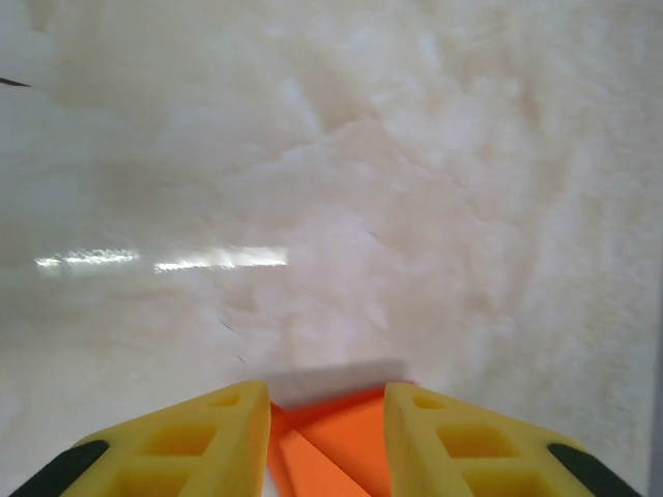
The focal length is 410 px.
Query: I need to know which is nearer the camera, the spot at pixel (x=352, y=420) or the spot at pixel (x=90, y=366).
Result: the spot at pixel (x=90, y=366)
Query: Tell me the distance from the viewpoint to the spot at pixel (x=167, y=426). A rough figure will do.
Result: 7 cm
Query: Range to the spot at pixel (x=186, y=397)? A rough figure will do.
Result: 13 cm
